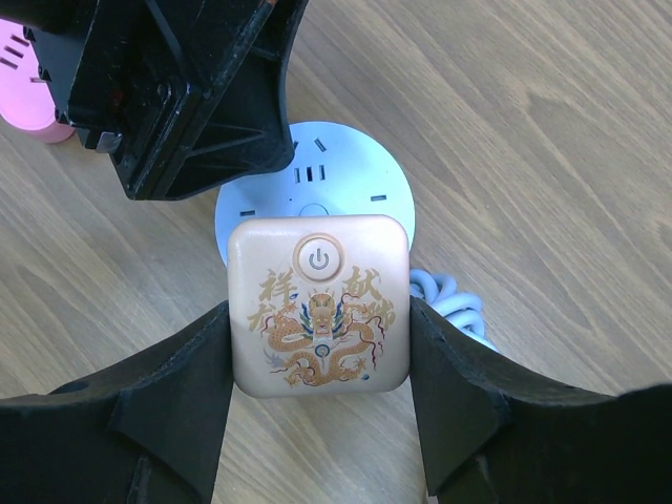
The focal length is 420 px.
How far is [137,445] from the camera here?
0.236 feet

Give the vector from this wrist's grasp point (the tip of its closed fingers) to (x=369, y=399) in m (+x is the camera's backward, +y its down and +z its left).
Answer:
(-0.084, 0.062, -0.023)

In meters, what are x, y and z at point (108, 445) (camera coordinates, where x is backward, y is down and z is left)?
(-0.064, 0.029, 0.036)

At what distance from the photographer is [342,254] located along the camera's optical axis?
12.8cm

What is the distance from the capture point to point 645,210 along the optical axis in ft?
0.789

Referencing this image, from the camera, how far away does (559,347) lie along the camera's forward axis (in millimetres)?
236

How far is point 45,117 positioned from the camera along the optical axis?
0.676 feet

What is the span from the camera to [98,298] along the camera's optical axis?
0.762 ft

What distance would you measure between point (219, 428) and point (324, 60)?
0.206 meters

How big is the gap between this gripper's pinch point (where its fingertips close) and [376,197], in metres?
0.078

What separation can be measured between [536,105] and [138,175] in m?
0.221

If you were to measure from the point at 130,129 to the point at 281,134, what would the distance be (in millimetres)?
61

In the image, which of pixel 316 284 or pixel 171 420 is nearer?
pixel 171 420

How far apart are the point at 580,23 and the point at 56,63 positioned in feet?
0.894

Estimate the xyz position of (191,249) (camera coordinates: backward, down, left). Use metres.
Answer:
(-0.235, -0.003, 0.083)

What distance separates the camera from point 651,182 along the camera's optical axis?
0.792ft

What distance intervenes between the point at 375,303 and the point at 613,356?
7.42 inches

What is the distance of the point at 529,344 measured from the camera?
0.236 meters

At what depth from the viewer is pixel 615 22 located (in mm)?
246

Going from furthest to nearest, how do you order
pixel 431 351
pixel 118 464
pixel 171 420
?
pixel 431 351
pixel 171 420
pixel 118 464

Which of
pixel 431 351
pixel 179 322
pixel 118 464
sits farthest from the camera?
pixel 179 322

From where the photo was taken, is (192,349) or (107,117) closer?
(192,349)

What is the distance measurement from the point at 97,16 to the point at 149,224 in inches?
5.74

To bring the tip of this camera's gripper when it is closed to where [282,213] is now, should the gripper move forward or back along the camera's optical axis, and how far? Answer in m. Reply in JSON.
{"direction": "forward", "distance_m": 0.059}

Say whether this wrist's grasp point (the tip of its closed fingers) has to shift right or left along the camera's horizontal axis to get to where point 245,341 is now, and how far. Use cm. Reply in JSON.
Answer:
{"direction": "left", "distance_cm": 2.3}

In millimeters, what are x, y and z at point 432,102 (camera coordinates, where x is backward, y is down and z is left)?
(-241, -89, -55)
